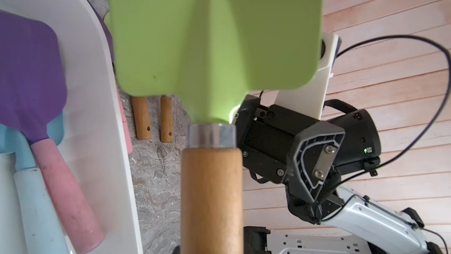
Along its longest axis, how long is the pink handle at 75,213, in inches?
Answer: 4 inches
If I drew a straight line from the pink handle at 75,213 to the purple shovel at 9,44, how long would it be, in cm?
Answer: 14 centimetres
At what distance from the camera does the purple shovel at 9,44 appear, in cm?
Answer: 17 centimetres
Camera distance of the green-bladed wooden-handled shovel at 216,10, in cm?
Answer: 6 centimetres
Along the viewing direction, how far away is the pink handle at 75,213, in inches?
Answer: 7 inches
